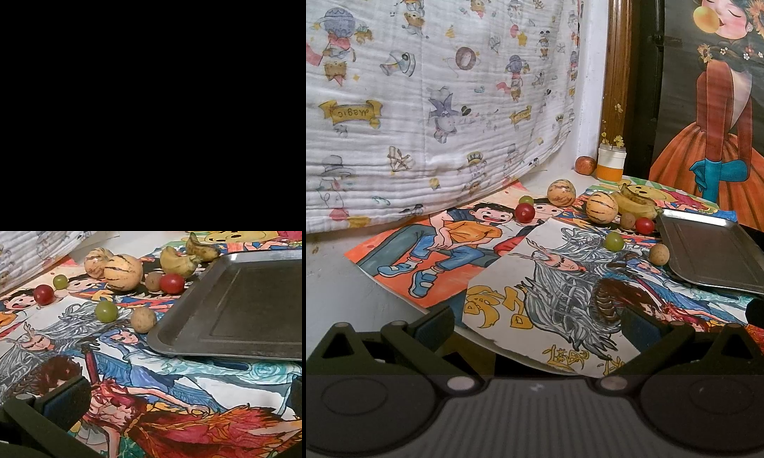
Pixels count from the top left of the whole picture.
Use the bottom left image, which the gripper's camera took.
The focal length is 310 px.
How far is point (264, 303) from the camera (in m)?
0.35
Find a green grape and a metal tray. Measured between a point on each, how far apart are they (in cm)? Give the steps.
Green grape: pixel (106, 312), depth: about 34.1 cm
Metal tray: pixel (269, 309), depth: about 33.6 cm
Gap in the image plane: about 18.3 cm
Depth gap = 34.1 - 33.6 = 0.5 cm
Straight-line distance = sqrt(gap in the image plane^2 + depth gap^2) = sqrt(18.3^2 + 0.5^2) = 18.3 cm
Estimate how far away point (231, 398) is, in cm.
21.4
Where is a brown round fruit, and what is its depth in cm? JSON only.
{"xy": [152, 281], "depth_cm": 40.9}
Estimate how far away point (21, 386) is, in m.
0.23
